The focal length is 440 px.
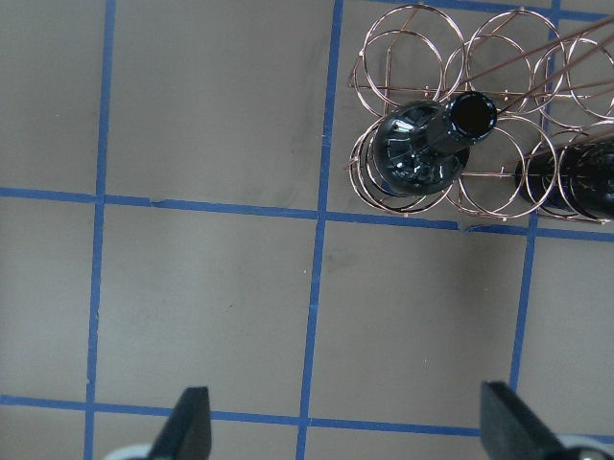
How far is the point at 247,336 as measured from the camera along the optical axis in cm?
50.3

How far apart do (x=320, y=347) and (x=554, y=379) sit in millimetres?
275

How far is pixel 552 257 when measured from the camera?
19.72 inches

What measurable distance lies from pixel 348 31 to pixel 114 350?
1.442ft

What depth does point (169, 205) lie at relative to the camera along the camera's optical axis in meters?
0.489

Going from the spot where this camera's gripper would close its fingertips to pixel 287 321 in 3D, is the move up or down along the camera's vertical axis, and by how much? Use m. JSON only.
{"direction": "down", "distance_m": 0.047}

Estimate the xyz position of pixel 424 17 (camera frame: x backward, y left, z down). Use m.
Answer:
(-0.480, -0.121, -0.227)

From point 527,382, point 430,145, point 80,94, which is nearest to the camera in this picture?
point 430,145

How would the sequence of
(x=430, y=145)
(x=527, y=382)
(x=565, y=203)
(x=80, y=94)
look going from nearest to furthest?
1. (x=430, y=145)
2. (x=565, y=203)
3. (x=80, y=94)
4. (x=527, y=382)

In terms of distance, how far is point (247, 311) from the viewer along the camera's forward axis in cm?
50.0

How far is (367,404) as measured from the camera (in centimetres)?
51.1

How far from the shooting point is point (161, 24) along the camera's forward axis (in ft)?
1.552

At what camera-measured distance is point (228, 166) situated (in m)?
0.487

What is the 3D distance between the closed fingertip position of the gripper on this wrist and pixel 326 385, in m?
0.370

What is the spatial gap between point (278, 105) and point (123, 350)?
1.067 ft

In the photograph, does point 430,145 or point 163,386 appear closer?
point 430,145

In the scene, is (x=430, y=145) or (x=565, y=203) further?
(x=565, y=203)

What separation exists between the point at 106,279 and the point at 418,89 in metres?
0.403

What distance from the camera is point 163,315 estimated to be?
1.637 feet

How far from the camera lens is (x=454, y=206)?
497 mm

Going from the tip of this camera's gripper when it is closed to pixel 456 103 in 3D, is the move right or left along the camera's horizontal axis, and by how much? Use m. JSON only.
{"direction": "right", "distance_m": 0.066}

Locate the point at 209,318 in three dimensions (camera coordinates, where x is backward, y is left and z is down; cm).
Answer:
(-50.0, 11.6, 10.4)

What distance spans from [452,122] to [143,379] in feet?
1.454

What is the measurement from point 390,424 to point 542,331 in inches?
8.05

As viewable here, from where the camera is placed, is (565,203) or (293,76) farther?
(293,76)

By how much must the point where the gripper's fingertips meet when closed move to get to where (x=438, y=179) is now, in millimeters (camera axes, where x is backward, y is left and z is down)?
(-164, -81, -95)

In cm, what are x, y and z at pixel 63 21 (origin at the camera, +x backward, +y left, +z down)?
(-47.1, 26.6, -22.0)
